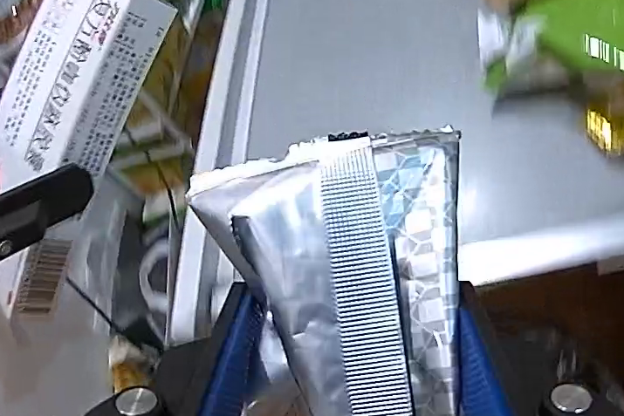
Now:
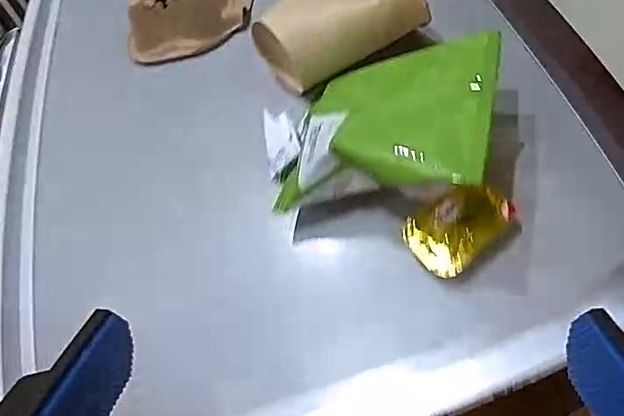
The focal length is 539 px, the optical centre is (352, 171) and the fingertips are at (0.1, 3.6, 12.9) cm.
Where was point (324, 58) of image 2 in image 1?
out of view
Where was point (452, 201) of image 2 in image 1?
[623, 93]
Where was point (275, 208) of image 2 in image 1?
[484, 86]
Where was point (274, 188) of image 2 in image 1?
[483, 73]
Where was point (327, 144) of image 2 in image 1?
[532, 40]
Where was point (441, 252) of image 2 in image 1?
[610, 136]
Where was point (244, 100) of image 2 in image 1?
[457, 11]
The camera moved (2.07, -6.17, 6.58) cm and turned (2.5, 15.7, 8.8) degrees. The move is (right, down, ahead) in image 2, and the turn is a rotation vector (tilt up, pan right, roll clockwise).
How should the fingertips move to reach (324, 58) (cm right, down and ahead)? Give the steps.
In image 1: out of view, so can't triangulate
Estimated depth: about 29.6 cm
Right of the camera = (x - centre x) * depth / focal length = (324 - 352) * 29.6 / 539 = -1.5 cm
Down from the camera = (y - centre y) * depth / focal length = (58 - 171) * 29.6 / 539 = -6.2 cm
From the fingertips = (right, down, depth) - fingertips = (-1.5, -6.2, 29.6) - (0.1, 3.6, 12.9) = (-1.6, -9.8, 16.7) cm
Between the fingers? no
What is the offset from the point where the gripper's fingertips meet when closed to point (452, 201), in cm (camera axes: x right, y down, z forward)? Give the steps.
In image 1: (623, 93)
Lens distortion: too large to triangulate
Estimated depth: about 24.7 cm
Right of the camera = (x - centre x) * depth / focal length = (452 - 352) * 24.7 / 539 = 4.6 cm
Down from the camera = (y - centre y) * depth / focal length = (201 - 171) * 24.7 / 539 = 1.4 cm
From the fingertips = (right, down, depth) - fingertips = (4.6, 1.4, 24.7) - (0.1, 3.6, 12.9) = (4.5, -2.2, 11.8) cm
Between the fingers? no
